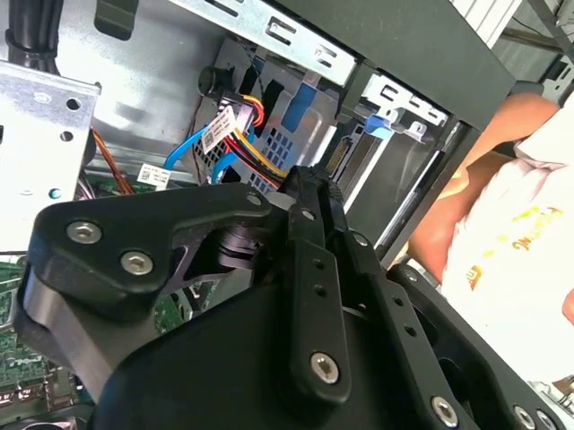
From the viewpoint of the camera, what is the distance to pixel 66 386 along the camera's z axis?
1.154 feet

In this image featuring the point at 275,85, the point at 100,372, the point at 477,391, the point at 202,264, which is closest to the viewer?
the point at 100,372

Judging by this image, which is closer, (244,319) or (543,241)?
(244,319)

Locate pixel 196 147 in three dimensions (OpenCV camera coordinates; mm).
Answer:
(-70, -52, 281)

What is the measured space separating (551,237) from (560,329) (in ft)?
0.49

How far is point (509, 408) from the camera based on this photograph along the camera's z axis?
0.08 metres

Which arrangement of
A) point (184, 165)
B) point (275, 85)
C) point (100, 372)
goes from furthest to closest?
point (184, 165), point (275, 85), point (100, 372)

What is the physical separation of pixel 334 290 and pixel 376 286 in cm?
1.7

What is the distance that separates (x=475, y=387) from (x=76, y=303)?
9.2 cm

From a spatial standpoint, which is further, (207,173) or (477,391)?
(207,173)

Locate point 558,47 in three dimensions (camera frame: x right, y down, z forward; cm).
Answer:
(80.4, -48.8, 103.6)

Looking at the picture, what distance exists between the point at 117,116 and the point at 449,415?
0.912 feet

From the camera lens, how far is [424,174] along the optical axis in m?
0.23

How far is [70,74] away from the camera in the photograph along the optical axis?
0.765ft

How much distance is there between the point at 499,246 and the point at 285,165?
570 millimetres

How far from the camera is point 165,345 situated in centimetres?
6.3

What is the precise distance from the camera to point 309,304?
77 millimetres

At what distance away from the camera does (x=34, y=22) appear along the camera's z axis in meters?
0.10

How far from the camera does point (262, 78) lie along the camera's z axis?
0.771 feet

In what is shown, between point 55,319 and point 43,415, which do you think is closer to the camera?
point 55,319

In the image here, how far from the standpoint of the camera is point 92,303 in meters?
0.07

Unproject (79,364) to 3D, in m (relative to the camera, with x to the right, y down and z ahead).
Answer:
(-0.038, 0.028, 0.066)
